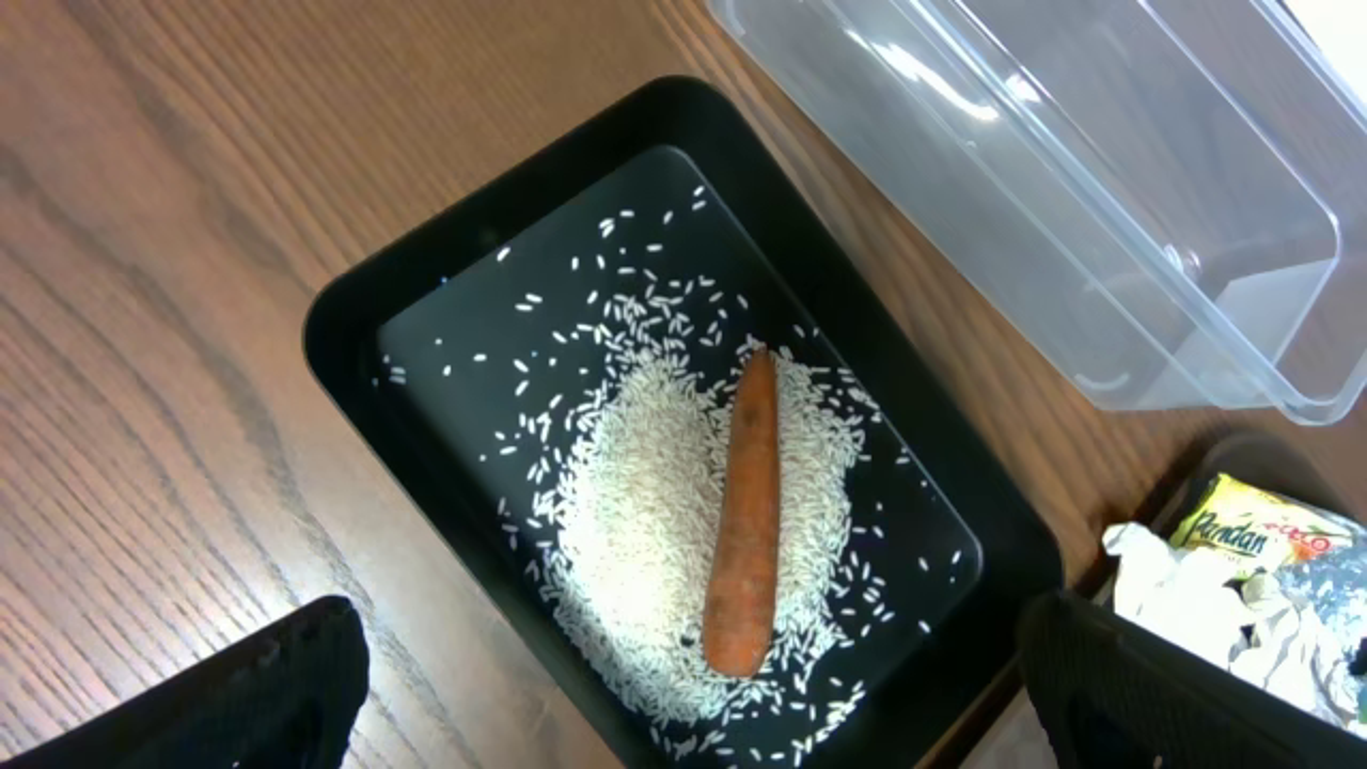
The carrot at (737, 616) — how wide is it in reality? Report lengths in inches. 0.9 inches
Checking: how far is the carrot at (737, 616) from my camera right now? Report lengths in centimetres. 26.2 centimetres
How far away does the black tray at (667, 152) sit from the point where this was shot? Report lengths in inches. 12.0 inches
